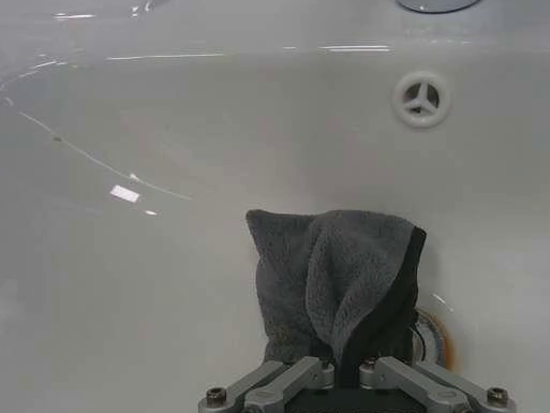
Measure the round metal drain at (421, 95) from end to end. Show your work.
True size ≈ 2.6 cm
Edges: (421, 72), (421, 127)
Apparent size = 127 - 72 = 55 px
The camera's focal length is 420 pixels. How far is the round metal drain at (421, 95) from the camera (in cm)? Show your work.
Distance from the camera = focal length * true size / apparent size = 420 * 2.6 / 55 = 19.9 cm
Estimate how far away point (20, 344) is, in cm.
26.2
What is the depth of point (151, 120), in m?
0.248
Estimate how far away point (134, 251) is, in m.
0.266
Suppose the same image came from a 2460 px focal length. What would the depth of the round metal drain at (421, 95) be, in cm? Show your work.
Distance from the camera = focal length * true size / apparent size = 2460 * 2.6 / 55 = 116.3 cm
